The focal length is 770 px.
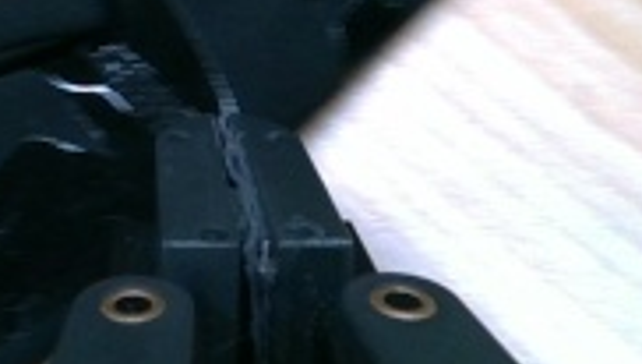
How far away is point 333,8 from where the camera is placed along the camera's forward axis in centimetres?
13.2

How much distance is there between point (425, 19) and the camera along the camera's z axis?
143mm

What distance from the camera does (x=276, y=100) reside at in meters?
0.120

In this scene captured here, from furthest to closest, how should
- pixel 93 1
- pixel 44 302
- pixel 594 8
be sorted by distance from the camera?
pixel 594 8 > pixel 93 1 > pixel 44 302

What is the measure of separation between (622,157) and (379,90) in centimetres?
3.9

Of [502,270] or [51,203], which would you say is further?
[502,270]

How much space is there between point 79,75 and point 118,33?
0.034 feet

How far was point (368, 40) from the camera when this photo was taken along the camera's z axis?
0.444 feet

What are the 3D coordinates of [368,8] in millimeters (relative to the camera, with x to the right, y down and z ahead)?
(8, -30, 134)

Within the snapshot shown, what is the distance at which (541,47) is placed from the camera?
0.143 m

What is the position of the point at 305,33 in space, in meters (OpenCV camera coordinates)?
(-0.003, -0.025, 0.129)

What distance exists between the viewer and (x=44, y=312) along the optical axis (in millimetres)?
94

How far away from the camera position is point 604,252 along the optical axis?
0.128 meters

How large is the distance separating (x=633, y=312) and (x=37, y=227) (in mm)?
87

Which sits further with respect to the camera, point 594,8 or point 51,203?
point 594,8

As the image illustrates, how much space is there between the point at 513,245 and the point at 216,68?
0.053 meters

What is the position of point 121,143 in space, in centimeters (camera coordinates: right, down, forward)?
(-2.8, -0.5, 10.6)

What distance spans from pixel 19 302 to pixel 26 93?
0.105 ft

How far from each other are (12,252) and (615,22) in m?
0.110

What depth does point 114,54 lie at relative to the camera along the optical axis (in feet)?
0.375

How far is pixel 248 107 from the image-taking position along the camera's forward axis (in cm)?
10.9

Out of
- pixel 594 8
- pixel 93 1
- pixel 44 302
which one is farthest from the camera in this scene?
pixel 594 8

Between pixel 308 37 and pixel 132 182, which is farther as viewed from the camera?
pixel 308 37
